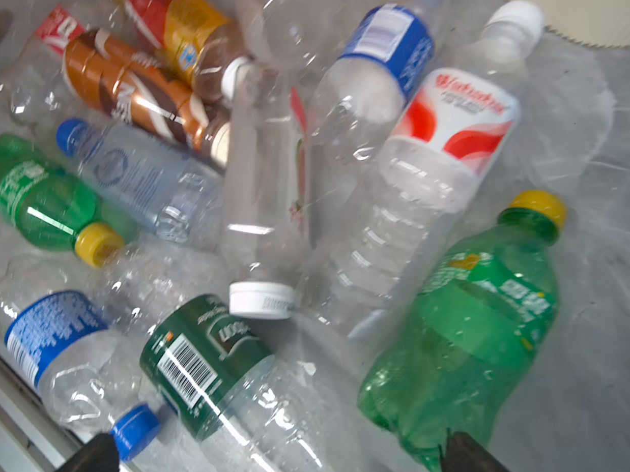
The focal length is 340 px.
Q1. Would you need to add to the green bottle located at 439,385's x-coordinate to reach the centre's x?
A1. no

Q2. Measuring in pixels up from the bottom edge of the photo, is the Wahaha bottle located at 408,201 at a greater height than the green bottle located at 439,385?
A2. yes

